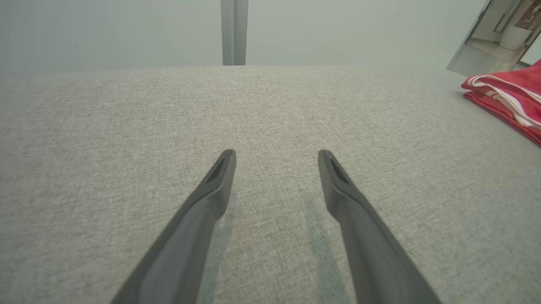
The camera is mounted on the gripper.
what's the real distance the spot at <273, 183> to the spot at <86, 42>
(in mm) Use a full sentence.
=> Going straight from the spot at <273, 183> to the spot at <86, 42> covers 575mm.
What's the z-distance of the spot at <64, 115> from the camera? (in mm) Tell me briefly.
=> The spot at <64, 115> sits 157mm from the camera.
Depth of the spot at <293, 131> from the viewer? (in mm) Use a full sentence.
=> The camera's distance to the spot at <293, 131> comes out to 172mm.
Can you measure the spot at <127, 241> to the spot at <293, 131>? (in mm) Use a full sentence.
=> Going straight from the spot at <127, 241> to the spot at <293, 131> covers 129mm.
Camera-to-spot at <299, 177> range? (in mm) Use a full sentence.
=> From the viewpoint of this photo, the spot at <299, 177> is 136mm away.
